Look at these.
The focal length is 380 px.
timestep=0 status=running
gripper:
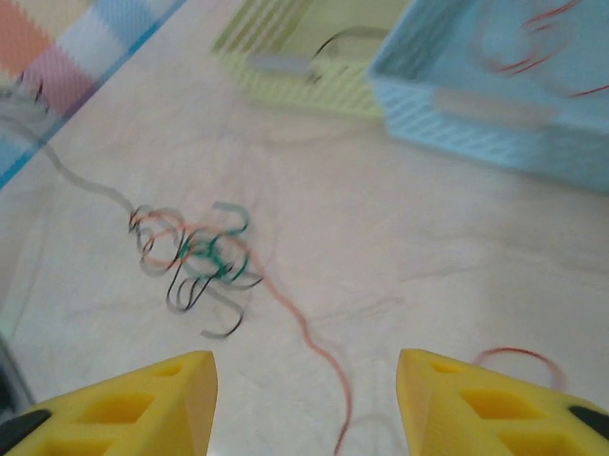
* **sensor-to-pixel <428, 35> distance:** 14.3 in
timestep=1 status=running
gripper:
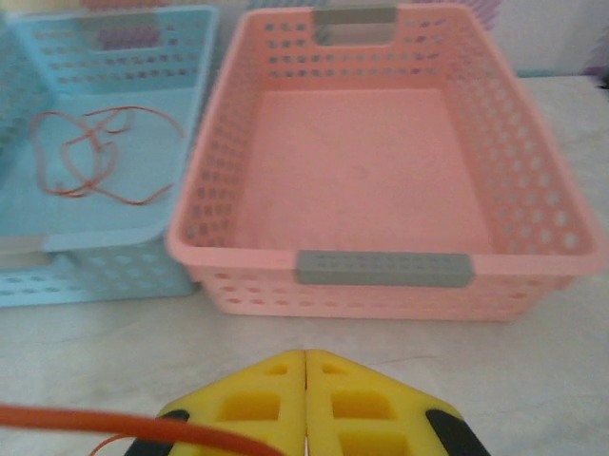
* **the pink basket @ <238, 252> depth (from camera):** 6.9 in
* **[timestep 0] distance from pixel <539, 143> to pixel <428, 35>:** 6.6 in
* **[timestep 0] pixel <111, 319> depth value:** 15.2 in
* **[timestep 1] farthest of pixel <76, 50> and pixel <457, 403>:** pixel <76, 50>
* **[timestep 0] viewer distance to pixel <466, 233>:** 11.8 in
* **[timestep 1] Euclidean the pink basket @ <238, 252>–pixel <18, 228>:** 9.3 in
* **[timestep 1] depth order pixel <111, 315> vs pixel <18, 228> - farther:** pixel <18, 228>
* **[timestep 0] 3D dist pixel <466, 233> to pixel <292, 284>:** 6.0 in
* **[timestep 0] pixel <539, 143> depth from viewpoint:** 10.4 in
